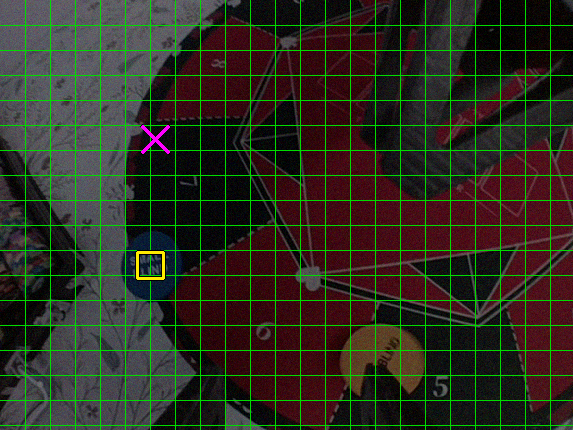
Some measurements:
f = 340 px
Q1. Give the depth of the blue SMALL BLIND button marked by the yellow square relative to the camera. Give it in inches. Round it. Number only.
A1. 9

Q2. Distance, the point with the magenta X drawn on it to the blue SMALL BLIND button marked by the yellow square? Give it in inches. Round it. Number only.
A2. 4

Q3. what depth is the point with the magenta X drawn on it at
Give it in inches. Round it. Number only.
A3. 10

